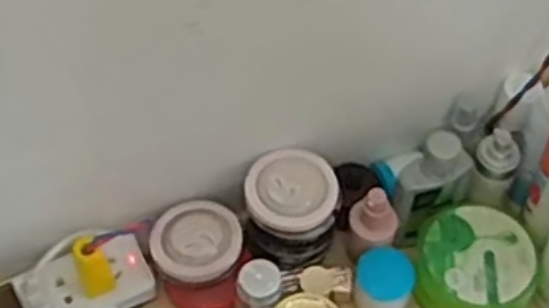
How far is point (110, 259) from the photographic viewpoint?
723 millimetres

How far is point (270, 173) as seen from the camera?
699mm

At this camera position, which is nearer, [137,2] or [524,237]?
[137,2]

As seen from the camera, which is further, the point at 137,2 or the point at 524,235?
the point at 524,235

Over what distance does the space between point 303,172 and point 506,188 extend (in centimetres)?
18.5

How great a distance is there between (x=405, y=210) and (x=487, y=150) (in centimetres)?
8.5

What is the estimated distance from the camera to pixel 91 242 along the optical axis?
680 millimetres

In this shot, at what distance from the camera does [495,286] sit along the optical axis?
0.689 meters

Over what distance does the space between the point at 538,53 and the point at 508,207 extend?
5.49 inches

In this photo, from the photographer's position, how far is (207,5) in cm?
57.8

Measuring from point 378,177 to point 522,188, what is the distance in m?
0.127

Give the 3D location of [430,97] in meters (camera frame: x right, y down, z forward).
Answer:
(0.130, -0.047, 0.733)

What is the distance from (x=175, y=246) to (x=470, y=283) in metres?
0.235

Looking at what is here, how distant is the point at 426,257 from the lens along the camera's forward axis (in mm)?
706

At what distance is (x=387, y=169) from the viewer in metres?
0.771

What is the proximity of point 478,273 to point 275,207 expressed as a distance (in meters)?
0.170

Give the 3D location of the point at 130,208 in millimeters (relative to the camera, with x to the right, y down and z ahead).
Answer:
(-120, 46, 754)

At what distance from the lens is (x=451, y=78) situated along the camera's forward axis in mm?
724

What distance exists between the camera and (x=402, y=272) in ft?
2.334

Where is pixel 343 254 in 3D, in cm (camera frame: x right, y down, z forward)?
(5.8, 8.5, 74.8)

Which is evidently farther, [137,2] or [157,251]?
[157,251]
